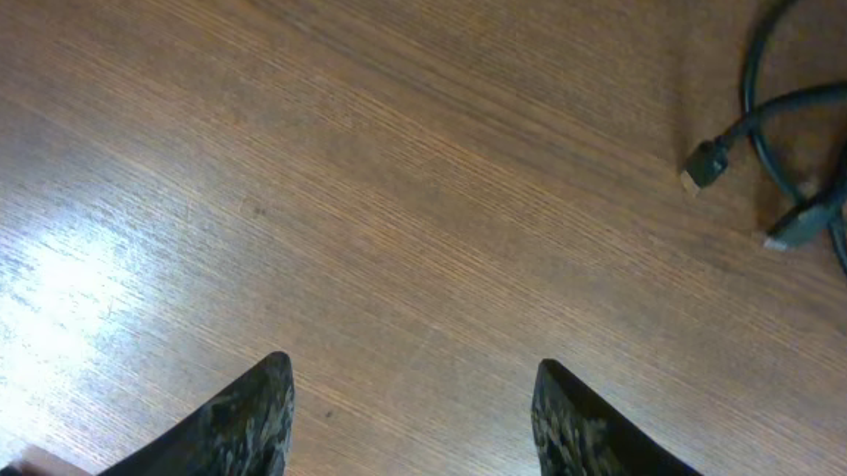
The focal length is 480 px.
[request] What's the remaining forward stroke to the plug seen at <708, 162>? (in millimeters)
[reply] ~157 millimeters
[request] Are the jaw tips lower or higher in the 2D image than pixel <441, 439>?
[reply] higher
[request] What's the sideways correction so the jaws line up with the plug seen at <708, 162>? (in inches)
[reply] 5.7 inches to the right
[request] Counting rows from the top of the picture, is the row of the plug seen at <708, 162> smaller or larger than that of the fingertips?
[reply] smaller
